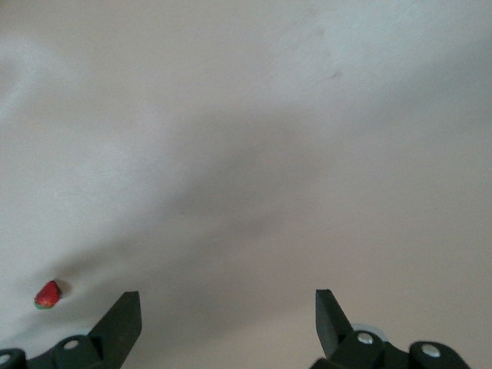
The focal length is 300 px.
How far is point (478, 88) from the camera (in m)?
0.31
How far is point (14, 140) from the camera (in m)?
0.39
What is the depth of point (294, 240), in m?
0.39
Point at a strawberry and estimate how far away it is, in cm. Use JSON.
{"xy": [48, 294], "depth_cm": 42.5}
